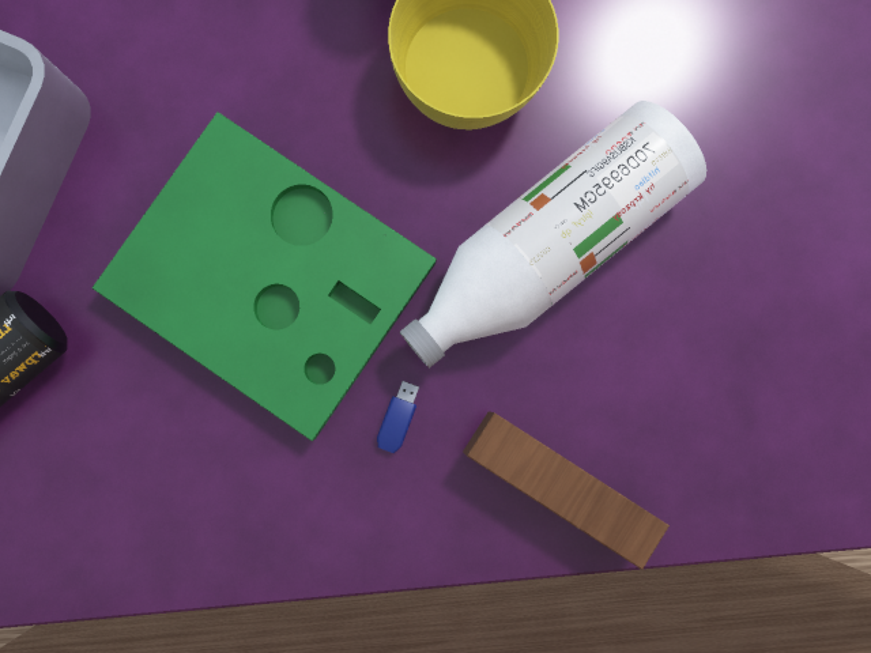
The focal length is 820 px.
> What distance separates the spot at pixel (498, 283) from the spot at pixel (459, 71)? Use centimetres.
16.7 centimetres.
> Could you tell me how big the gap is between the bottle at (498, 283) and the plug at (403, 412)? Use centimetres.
2.2 centimetres.
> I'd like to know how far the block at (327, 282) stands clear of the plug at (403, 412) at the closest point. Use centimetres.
2.6 centimetres.
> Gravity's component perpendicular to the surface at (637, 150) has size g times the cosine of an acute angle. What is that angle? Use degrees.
13 degrees.
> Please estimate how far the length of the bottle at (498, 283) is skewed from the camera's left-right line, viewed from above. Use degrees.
39 degrees.
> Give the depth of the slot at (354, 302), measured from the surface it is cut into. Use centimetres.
1.4 centimetres.
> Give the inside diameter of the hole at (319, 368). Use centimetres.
2.1 centimetres.
